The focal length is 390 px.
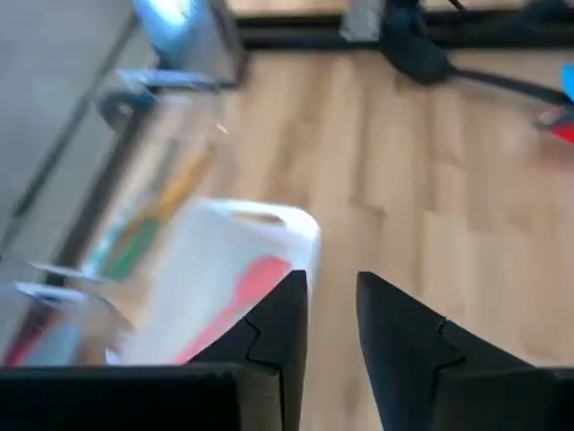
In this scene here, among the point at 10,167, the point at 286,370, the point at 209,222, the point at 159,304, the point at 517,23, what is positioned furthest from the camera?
the point at 10,167

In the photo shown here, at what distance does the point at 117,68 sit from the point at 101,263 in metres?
1.954

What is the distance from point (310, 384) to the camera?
36.1 cm

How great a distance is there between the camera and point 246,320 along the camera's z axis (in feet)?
0.246

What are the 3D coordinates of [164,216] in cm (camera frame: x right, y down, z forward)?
(-15.3, 0.1, 48.8)

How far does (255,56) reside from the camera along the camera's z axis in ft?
2.041

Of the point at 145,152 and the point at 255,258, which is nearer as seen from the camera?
the point at 255,258

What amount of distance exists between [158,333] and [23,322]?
0.183 metres

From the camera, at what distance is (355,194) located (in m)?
0.460

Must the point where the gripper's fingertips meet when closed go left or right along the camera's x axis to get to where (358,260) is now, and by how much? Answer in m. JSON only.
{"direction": "right", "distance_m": 0.064}

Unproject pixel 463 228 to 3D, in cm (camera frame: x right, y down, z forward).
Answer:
(19.2, 1.4, 41.5)

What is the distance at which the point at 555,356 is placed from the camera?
0.337 metres

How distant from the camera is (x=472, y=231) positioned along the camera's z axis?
41.2 cm

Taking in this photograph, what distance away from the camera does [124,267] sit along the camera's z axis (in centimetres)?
45.8

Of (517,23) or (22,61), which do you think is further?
(22,61)

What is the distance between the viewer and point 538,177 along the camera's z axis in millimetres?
431

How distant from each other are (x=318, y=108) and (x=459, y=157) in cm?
19.9

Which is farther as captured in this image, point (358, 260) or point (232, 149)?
point (232, 149)

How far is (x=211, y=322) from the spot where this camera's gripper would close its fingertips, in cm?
32.1

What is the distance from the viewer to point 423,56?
53.0 cm

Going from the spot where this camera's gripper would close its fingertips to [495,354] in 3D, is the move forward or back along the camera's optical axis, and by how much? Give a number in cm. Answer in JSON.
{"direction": "back", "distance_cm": 4.8}

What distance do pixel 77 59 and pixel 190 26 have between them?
81.46 inches

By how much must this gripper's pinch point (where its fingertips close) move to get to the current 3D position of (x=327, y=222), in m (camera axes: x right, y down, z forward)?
(0.034, -0.012, 0.339)

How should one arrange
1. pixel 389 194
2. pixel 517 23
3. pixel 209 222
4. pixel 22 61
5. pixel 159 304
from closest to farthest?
pixel 159 304, pixel 209 222, pixel 389 194, pixel 517 23, pixel 22 61

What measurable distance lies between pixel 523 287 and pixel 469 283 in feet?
0.165

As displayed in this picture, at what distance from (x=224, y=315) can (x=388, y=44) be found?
17.26 inches

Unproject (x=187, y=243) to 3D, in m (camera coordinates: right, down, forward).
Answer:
(-0.100, 0.028, 0.389)
